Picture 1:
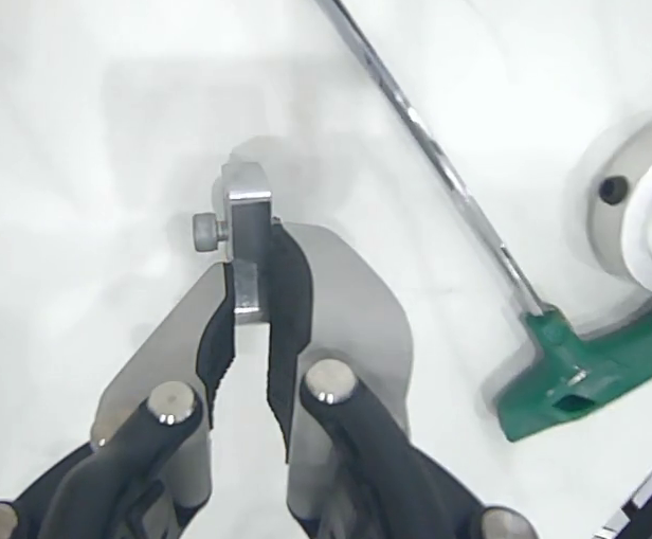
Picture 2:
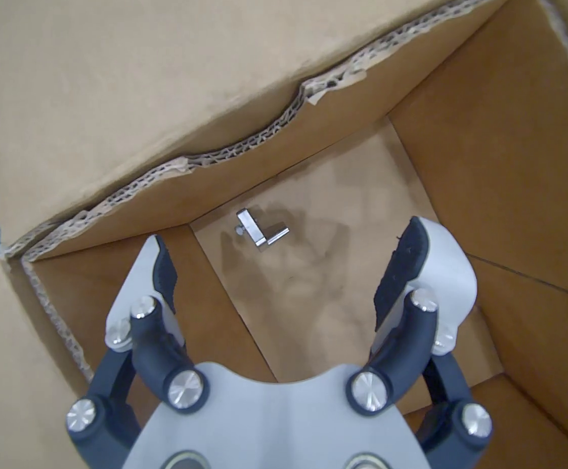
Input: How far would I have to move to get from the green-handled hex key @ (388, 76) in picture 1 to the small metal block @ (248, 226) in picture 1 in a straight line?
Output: 5.3 cm
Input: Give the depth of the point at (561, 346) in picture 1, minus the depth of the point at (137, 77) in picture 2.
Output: 8.3 cm
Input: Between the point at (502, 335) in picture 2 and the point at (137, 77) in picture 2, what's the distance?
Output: 33.4 cm
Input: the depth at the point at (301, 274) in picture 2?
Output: 24.2 cm
